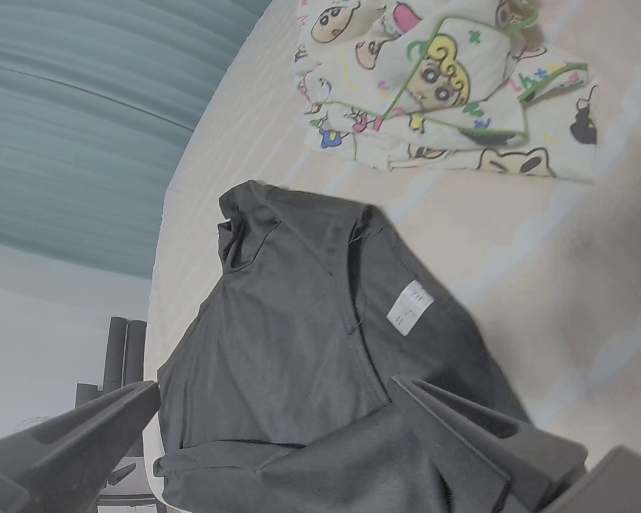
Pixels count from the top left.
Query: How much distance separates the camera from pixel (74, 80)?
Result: About 30.5 in from the camera.
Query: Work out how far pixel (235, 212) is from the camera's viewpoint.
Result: Its depth is about 13.4 in.
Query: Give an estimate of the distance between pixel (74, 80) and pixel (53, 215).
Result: It's about 44.7 in.
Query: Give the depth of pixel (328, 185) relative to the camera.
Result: Pixel (328, 185) sits about 9.9 in away.
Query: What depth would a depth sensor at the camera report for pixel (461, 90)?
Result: Depth: 4.7 in.
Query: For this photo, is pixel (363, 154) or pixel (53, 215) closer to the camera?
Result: Pixel (363, 154) is in front.
